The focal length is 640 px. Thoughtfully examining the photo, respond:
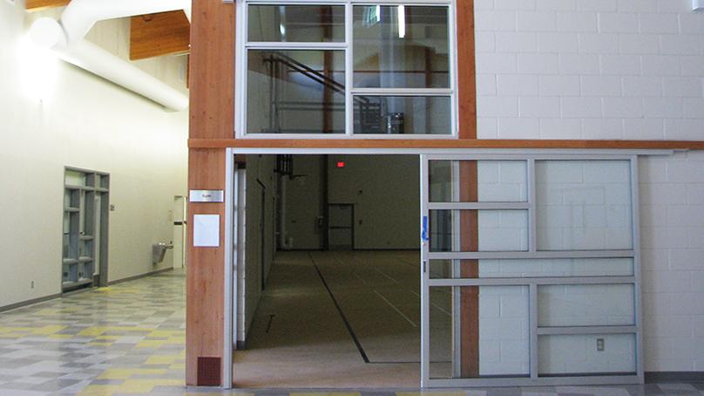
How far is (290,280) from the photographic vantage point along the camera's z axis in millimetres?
14438

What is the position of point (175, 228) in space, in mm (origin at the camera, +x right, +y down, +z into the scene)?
(-4868, 853, 17688)

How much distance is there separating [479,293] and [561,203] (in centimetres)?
107

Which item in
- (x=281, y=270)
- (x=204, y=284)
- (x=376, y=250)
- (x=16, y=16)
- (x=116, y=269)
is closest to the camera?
(x=204, y=284)

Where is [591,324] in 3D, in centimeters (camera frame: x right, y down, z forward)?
(205, 108, 550)

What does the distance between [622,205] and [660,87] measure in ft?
3.68

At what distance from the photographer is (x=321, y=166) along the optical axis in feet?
89.6

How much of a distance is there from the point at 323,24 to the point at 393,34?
0.62 meters

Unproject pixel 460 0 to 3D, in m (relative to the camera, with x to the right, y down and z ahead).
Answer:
(0.96, -1.74, 5.64)

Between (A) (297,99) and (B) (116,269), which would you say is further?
(B) (116,269)

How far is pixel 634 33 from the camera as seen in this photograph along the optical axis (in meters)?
5.73

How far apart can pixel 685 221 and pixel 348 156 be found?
22.6 metres

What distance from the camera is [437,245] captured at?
18.0ft

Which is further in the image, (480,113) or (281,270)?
(281,270)

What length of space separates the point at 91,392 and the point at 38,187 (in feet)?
20.7

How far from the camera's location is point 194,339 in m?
5.32

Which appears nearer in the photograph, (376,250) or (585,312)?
(585,312)

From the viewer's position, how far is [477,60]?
18.4 feet

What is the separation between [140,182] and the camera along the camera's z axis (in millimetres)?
14969

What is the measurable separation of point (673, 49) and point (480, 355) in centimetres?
323

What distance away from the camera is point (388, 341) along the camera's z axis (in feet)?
24.8

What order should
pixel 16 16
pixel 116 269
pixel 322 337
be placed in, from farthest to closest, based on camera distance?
pixel 116 269, pixel 16 16, pixel 322 337

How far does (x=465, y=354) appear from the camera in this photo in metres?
5.43
